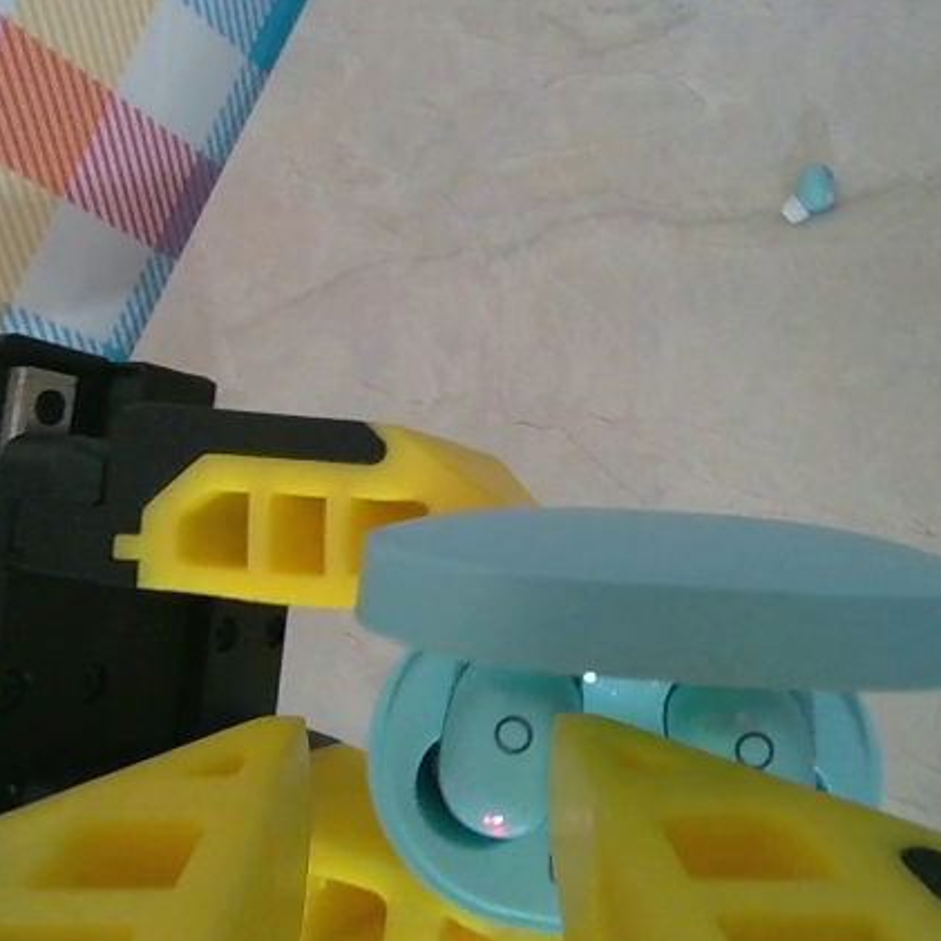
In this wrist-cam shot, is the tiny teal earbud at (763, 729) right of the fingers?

Yes.

